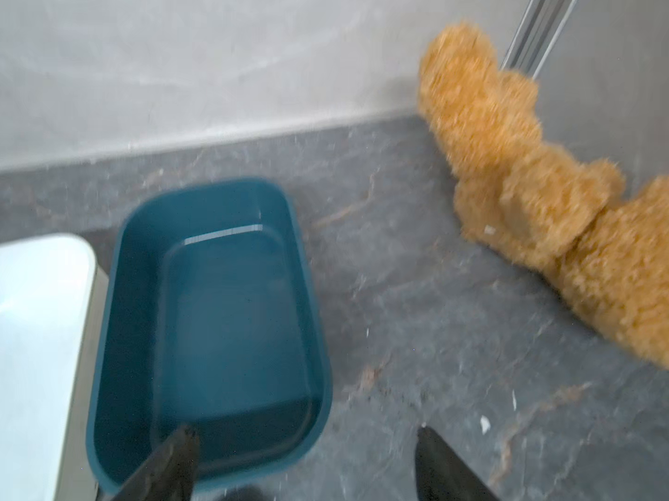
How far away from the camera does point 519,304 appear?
1.050 feet

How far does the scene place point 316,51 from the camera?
16.28 inches

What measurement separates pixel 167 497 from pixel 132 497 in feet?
0.04

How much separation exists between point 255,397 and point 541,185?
26.4cm

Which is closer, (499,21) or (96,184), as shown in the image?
(96,184)

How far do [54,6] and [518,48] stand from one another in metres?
0.57

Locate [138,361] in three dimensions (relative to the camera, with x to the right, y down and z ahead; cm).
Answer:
(-16.9, 8.9, 25.3)

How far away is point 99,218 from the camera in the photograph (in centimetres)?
36.6

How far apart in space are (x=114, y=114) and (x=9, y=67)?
11.2 cm

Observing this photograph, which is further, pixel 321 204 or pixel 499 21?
pixel 499 21

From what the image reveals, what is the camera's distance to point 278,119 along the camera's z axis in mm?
470

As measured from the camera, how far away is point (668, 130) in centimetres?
36.8

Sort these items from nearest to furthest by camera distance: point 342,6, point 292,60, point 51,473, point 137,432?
point 51,473, point 137,432, point 342,6, point 292,60

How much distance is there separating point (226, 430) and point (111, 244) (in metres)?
0.24

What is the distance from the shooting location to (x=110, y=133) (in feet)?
1.42

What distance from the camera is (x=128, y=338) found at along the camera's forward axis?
0.807ft

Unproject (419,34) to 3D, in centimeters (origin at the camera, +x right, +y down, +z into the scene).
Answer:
(10.8, -26.1, 42.6)

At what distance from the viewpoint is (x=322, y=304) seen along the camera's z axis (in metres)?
0.31

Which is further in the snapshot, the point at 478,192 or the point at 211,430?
the point at 478,192

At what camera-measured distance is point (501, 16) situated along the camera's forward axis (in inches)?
16.94

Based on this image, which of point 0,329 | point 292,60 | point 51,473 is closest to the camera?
point 51,473

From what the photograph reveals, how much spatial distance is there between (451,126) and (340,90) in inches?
8.41

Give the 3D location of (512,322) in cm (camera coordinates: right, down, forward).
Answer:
(16.7, 6.4, 31.0)
